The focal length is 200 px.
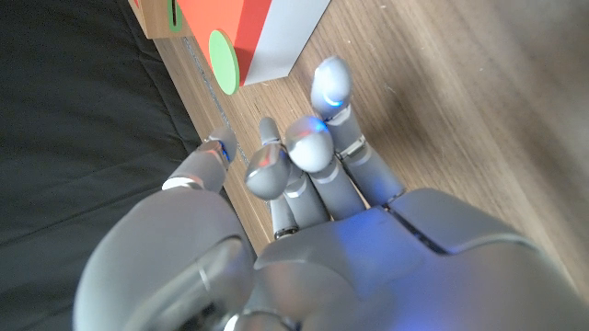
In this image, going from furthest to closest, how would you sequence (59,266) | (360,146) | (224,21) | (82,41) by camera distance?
(82,41), (59,266), (224,21), (360,146)

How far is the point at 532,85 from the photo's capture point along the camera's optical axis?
0.10 m

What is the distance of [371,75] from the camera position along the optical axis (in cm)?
16.5

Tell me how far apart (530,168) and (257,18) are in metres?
0.19

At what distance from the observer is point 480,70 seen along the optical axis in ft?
0.38

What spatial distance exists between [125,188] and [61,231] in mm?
161

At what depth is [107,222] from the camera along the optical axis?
0.56 metres

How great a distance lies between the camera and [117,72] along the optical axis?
653 millimetres

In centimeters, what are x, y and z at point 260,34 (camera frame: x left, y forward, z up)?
(2.3, 16.4, 10.0)

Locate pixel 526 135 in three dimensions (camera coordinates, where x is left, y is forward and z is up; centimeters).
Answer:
(-12.9, 11.1, 1.8)

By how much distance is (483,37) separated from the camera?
0.11m

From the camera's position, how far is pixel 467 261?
5.3cm

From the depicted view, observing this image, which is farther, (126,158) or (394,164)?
(126,158)

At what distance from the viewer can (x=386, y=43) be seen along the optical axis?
148mm

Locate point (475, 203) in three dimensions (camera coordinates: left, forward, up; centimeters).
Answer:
(-12.8, 14.1, -2.1)

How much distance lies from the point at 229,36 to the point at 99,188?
2.137 ft

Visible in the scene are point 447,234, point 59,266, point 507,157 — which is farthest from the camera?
point 59,266

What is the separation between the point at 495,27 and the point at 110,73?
888 mm

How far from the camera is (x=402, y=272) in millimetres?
56

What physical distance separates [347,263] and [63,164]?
0.80 m

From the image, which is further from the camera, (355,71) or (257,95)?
(257,95)

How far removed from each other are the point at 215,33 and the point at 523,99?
0.20 m

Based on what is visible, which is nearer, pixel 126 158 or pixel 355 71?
pixel 355 71
